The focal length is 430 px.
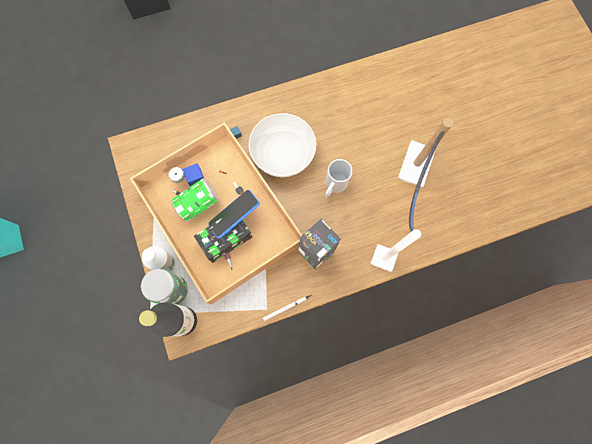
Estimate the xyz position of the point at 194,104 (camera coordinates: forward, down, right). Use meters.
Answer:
(2.224, -0.604, -0.524)

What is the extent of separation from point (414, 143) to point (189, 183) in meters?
0.660

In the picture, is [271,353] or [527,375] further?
[271,353]

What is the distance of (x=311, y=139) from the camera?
1231 mm

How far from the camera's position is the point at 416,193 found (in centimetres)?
106.9

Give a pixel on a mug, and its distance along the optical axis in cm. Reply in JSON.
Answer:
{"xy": [339, 174], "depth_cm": 125.4}

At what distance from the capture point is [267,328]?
195.7 cm

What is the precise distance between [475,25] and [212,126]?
2.962 ft

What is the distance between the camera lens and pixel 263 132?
1.249 meters

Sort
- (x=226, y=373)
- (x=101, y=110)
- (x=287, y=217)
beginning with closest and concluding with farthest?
(x=287, y=217), (x=226, y=373), (x=101, y=110)

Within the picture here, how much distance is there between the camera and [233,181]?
1.245 metres

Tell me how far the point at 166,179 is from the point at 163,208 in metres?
0.086

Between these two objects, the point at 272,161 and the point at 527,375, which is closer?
the point at 527,375

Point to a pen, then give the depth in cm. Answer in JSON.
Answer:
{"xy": [286, 308], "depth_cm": 115.4}

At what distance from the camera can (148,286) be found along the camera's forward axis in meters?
1.029

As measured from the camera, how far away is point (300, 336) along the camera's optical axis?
1951 millimetres

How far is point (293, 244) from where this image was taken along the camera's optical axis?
112.9 centimetres

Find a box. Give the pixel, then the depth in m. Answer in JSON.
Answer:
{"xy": [318, 243], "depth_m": 1.011}

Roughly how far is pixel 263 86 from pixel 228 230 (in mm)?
1342

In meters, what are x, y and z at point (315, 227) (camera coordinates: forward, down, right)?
(1.020, 0.013, 0.046)
